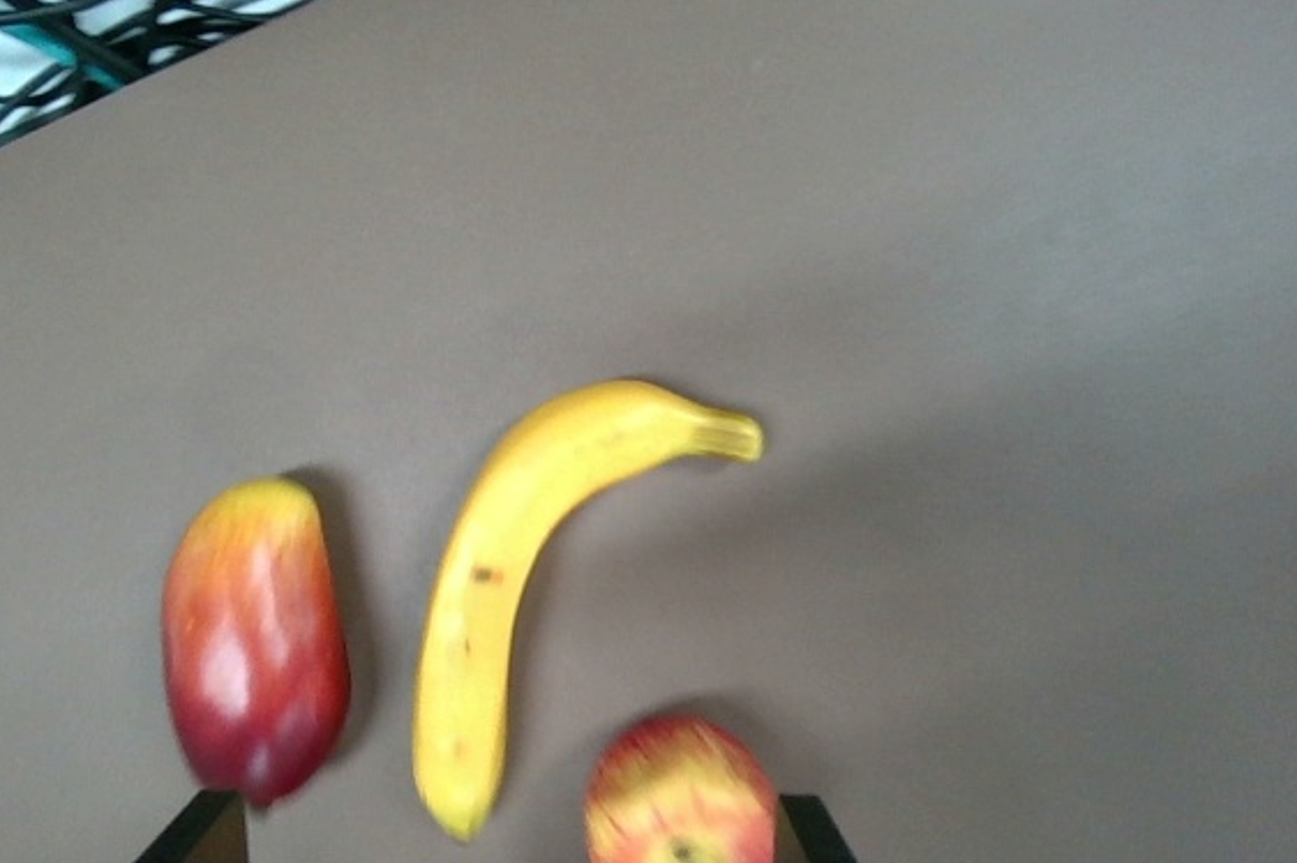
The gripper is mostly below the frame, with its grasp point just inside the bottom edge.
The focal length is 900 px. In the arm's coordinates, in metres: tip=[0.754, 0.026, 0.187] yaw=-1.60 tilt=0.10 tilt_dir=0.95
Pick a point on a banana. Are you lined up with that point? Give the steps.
Banana: pixel (596, 434)
Where the gripper would land: (580, 644)
Offset right in the image: about 0.010 m
Offset up in the image: about 0.080 m
Image right, in the arm's axes = (cos(yaw), sin(yaw)) = (cos(-1.60), sin(-1.60)) = (-0.029, -1.000)
Image up, in the arm's axes = (-sin(yaw), cos(yaw)) = (1.000, -0.029)
Move = offset right * image right + offset up * image up = 0.010 * (-0.029, -1.000) + 0.080 * (1.000, -0.029) = (0.080, -0.012) m
Target = tip + move = (0.754, 0.026) + (0.080, -0.012) = (0.834, 0.014) m
Length of the move = sqrt(0.080^2 + (-0.012)^2) = 0.081 m
Lined up (within 0.02 m)? 0.081 >= 0.02, so no
